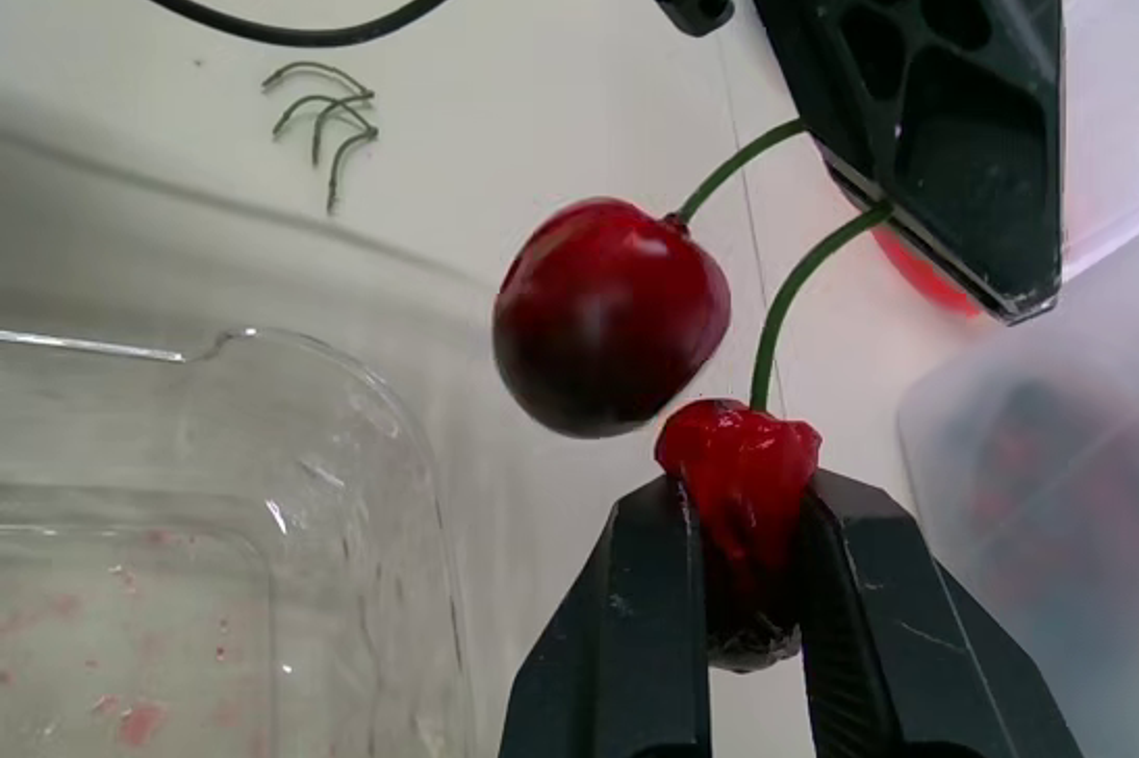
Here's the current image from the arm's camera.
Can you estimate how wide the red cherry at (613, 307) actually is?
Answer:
Approx. 3.4 cm.
